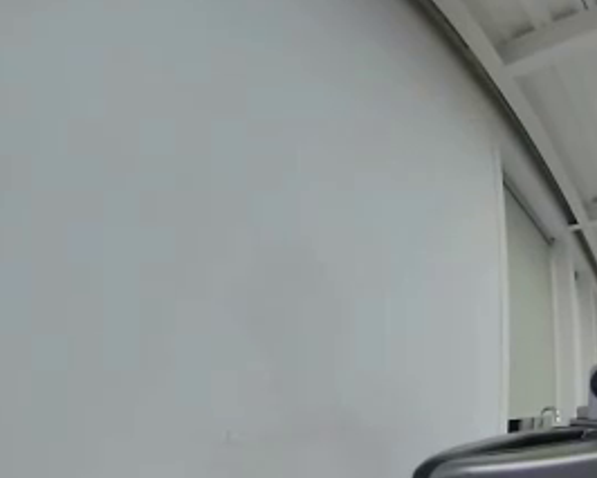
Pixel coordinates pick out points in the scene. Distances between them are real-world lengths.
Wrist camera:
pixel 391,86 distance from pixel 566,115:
1735 millimeters
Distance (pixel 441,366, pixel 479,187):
921 millimeters
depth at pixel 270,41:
902 millimeters
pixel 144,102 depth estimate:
666 millimeters
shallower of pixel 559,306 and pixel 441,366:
pixel 441,366
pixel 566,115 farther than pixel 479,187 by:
528 millimeters
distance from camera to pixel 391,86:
1196 millimeters
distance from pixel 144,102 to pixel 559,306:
3085 millimeters
